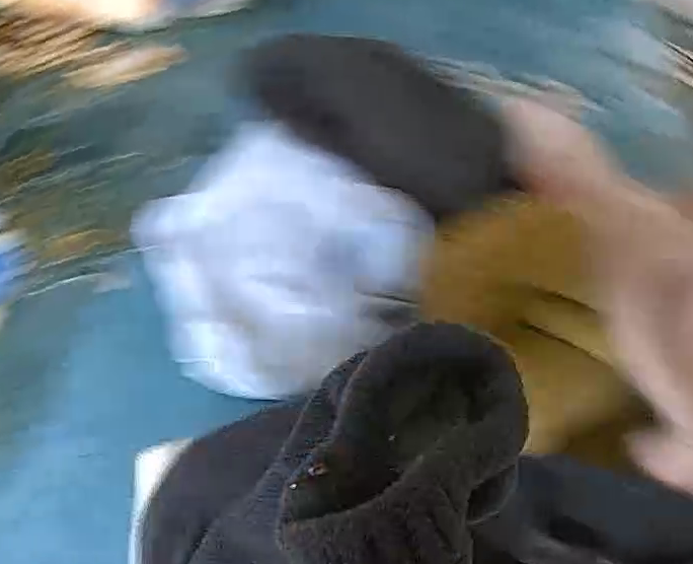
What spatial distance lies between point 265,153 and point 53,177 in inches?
8.38

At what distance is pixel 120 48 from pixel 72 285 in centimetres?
35.7

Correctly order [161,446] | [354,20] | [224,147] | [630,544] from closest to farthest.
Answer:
[630,544] < [161,446] < [224,147] < [354,20]

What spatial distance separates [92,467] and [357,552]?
34.0cm

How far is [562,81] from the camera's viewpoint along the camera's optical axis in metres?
0.768

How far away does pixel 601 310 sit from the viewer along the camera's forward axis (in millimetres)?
349

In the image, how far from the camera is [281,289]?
1.453 feet

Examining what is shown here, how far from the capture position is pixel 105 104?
23.84 inches

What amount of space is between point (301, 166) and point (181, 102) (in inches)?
8.61

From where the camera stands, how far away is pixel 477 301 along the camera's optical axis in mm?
363

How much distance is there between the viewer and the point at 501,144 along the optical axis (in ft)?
1.547

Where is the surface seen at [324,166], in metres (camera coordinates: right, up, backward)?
(-0.017, 0.089, -0.476)

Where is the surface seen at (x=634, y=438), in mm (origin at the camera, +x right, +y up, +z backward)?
(179, -91, -348)

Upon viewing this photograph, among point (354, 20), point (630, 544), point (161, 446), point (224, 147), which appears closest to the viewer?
point (630, 544)

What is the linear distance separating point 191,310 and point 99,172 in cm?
20.2

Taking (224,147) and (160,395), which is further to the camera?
(224,147)

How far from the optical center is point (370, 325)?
0.436m

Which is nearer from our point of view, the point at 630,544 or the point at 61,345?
the point at 630,544

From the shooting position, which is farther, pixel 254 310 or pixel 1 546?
pixel 254 310

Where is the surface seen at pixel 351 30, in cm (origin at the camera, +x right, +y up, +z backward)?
(0.5, 32.3, -75.3)

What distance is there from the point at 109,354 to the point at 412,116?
0.939ft

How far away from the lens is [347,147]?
0.468 metres

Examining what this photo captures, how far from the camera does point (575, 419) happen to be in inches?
13.74
